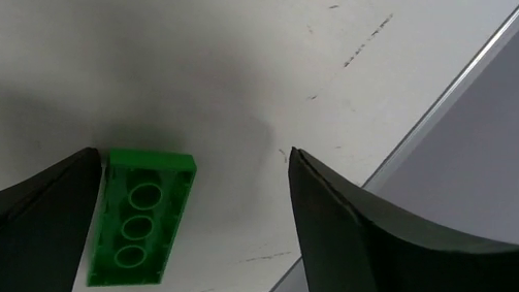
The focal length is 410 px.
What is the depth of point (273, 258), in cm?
20.7
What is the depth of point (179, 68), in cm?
13.8
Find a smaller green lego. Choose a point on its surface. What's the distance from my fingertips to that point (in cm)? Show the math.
Where the fingertips would meet: pixel (192, 156), depth ≈ 14.9 cm
Smaller green lego: pixel (149, 183), depth ≈ 14.2 cm
Forward = object depth - fingertip depth = 14.2 - 14.9 = -0.7 cm
Right of the fingertips ≈ -1.5 cm
Down from the fingertips ≈ 0.9 cm
Total distance = √(forward² + right² + down²) = √((-0.7)² + (-1.5)² + 0.9²) = 1.9 cm
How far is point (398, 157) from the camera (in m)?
0.19
